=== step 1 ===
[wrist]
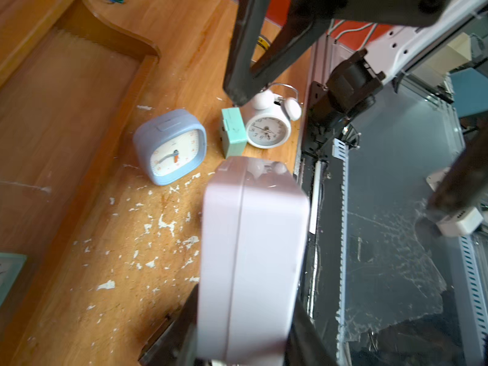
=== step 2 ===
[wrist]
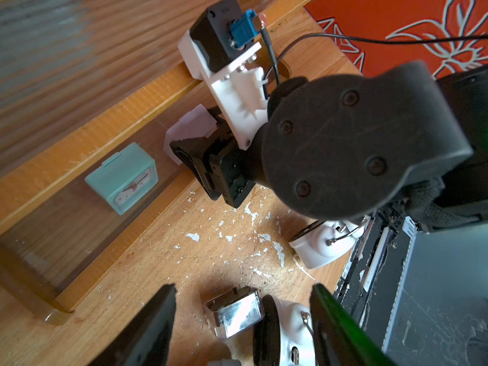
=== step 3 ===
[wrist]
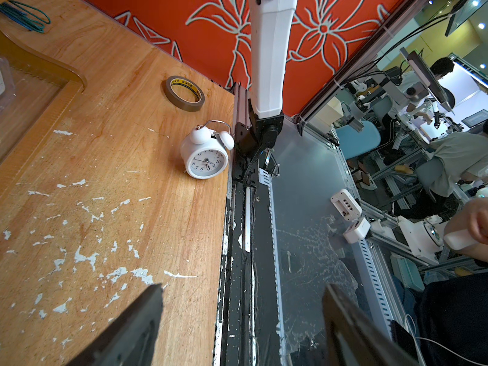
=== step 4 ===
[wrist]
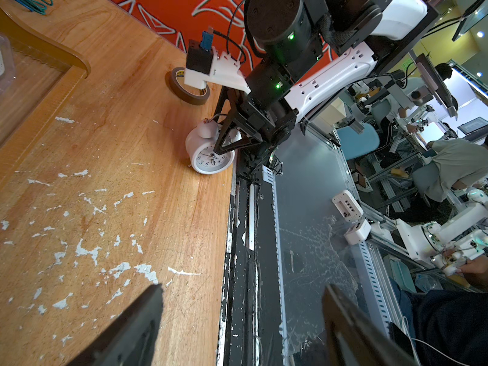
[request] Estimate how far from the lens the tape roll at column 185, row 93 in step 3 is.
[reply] About 52.0 centimeters.
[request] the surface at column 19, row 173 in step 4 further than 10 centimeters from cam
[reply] Yes.
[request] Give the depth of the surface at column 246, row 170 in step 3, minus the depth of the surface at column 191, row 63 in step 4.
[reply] 23.8 centimeters.
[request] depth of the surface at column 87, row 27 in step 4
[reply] About 40.7 centimeters.
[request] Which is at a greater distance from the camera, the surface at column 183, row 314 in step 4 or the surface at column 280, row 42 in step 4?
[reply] The surface at column 183, row 314 in step 4.
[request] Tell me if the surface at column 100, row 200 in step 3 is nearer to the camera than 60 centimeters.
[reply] Yes.
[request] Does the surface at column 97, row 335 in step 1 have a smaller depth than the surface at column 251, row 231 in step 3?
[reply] Yes.
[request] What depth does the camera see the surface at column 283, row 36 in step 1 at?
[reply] About 12.9 centimeters.
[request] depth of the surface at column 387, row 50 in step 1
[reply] About 32.5 centimeters.
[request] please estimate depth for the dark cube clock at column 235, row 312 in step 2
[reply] About 22.6 centimeters.
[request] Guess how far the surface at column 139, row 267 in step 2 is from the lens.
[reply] About 25.3 centimeters.
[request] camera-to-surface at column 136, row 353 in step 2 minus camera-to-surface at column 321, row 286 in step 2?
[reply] About -2.6 centimeters.
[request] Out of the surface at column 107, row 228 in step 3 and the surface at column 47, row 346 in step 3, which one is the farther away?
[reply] The surface at column 107, row 228 in step 3.
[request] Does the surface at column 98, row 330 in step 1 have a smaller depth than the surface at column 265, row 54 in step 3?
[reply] Yes.
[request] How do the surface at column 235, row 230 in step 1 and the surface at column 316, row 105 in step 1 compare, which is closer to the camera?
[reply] The surface at column 235, row 230 in step 1.
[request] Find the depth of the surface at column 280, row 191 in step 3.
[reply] About 54.4 centimeters.
